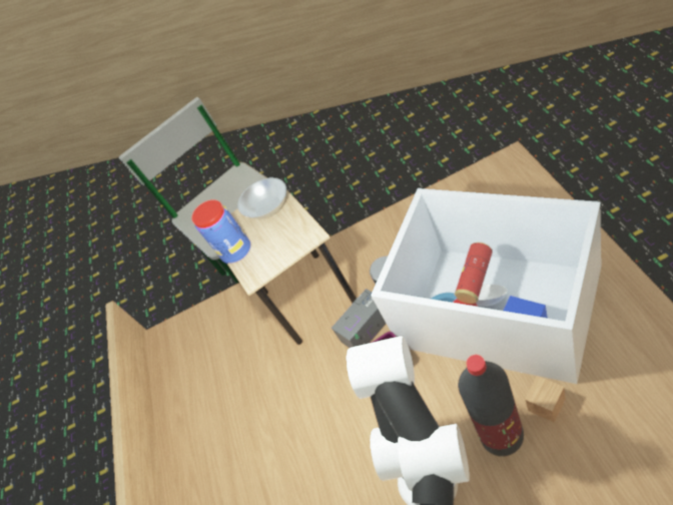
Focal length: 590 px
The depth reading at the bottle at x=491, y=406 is 3.2 ft.
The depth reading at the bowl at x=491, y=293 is 4.5 ft.
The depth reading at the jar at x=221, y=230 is 4.2 ft.
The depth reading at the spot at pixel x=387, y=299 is 3.9 ft.
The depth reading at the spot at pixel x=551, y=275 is 4.4 ft.
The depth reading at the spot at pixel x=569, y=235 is 4.1 ft.
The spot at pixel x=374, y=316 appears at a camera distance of 4.5 ft.
